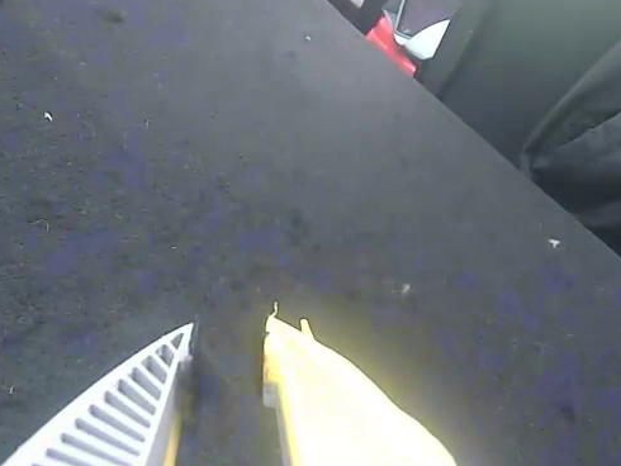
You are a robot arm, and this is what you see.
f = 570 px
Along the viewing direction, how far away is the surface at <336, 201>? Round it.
35 centimeters.
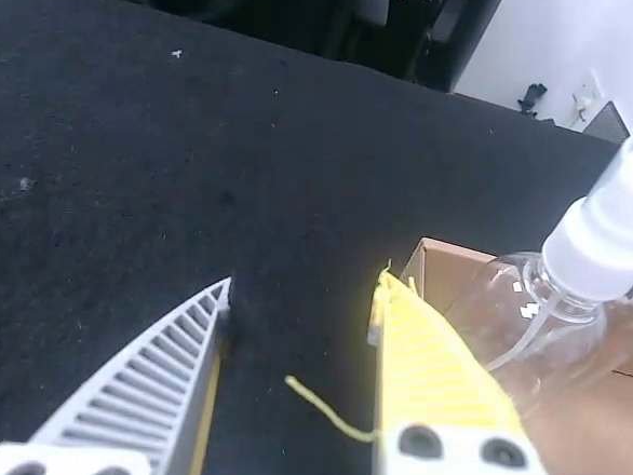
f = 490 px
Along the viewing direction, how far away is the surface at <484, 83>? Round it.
133 centimeters.
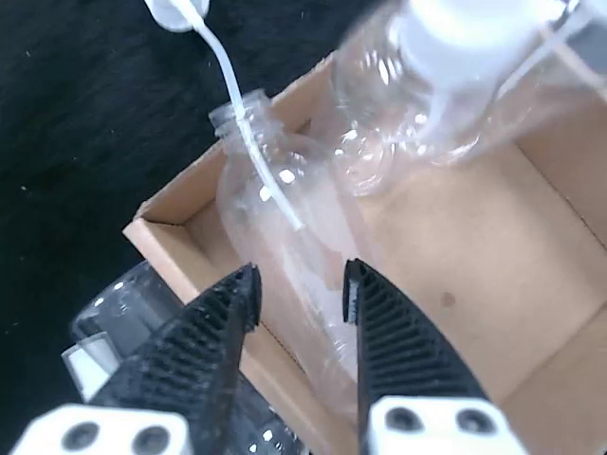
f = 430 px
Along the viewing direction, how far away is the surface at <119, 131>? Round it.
19 centimeters.
